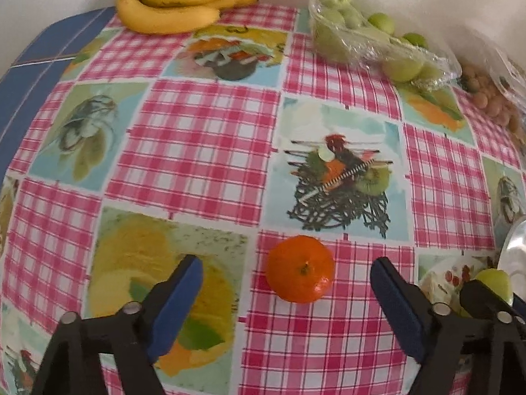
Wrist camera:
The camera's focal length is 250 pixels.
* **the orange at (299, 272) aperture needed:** 4 cm.
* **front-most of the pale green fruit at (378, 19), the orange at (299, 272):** The orange.
